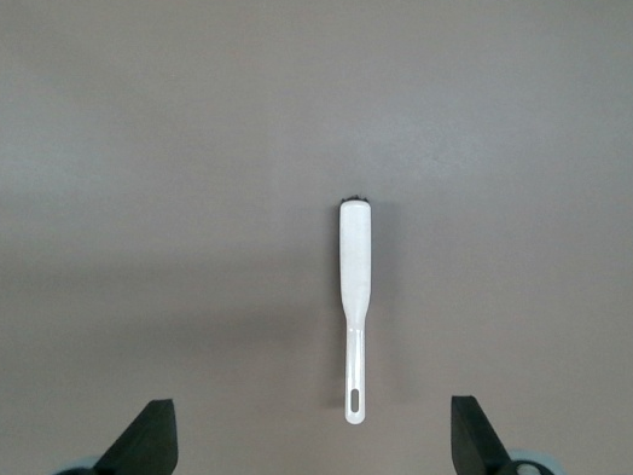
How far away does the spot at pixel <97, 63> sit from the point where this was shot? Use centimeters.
62.9 cm
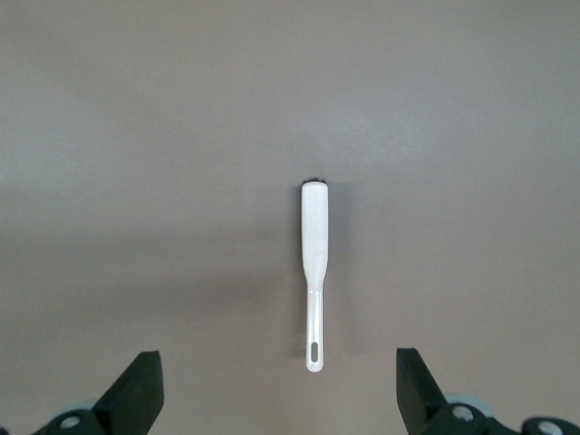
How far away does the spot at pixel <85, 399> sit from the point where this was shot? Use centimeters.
68.6 cm
